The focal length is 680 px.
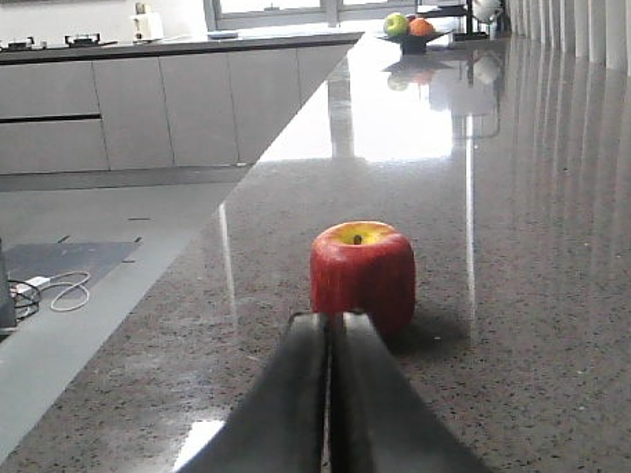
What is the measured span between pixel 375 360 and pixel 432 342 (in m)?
0.318

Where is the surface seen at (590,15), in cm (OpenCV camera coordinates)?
(66.7, -53.7, 162.2)

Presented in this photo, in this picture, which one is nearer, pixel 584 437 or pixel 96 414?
pixel 584 437

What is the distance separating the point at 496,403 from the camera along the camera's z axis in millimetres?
348

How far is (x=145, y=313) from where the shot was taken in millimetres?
489

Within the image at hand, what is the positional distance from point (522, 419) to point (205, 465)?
0.288 m

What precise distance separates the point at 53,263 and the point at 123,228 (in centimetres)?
44.9

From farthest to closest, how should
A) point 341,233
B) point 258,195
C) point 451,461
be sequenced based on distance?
point 258,195 → point 341,233 → point 451,461

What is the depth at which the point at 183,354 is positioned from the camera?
16.75 inches

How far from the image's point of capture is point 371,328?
0.118 metres

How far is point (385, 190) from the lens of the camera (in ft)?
2.404

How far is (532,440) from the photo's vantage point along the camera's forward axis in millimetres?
319

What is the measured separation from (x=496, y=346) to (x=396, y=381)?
1.050ft

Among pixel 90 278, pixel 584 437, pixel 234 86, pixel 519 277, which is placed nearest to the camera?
pixel 584 437

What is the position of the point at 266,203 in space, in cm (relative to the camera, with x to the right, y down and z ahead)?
(-5.2, -3.4, 72.0)

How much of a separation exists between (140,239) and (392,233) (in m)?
2.991

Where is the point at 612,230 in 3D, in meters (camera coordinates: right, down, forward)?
(0.246, -0.005, 0.565)

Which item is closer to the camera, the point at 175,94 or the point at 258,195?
the point at 258,195

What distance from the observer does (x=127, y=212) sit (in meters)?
3.731

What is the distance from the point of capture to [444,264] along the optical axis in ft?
1.715

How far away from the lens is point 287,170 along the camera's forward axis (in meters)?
0.857

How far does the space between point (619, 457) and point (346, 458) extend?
25.8 cm

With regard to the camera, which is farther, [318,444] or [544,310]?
[544,310]
